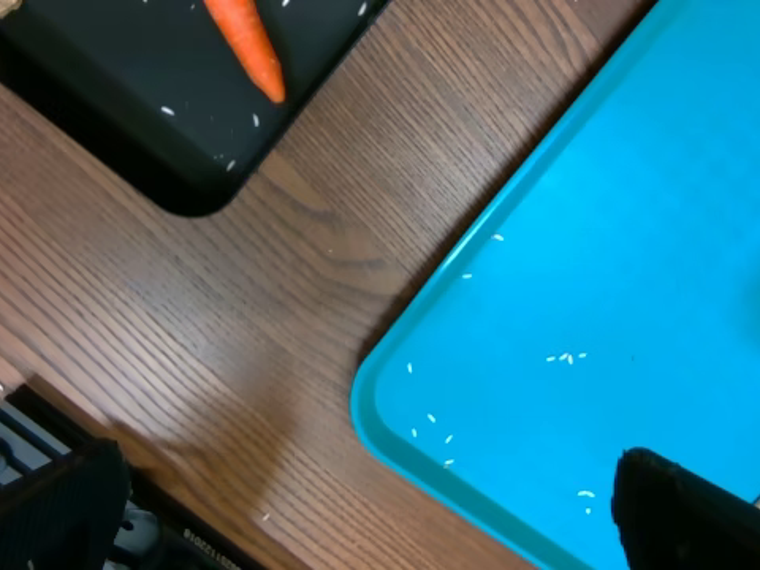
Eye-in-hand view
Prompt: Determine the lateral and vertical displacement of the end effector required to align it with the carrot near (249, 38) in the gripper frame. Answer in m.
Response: To line the gripper up with the carrot near (249, 38) in its own frame, it should move 0.057 m to the left and 0.071 m up.

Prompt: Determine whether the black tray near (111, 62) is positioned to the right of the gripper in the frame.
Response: No

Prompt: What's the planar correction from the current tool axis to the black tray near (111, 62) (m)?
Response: The gripper should go 0.132 m to the left and 0.060 m up.

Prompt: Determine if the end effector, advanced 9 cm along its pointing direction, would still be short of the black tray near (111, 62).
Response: Yes

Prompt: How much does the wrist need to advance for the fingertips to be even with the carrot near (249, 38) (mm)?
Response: 196 mm more.

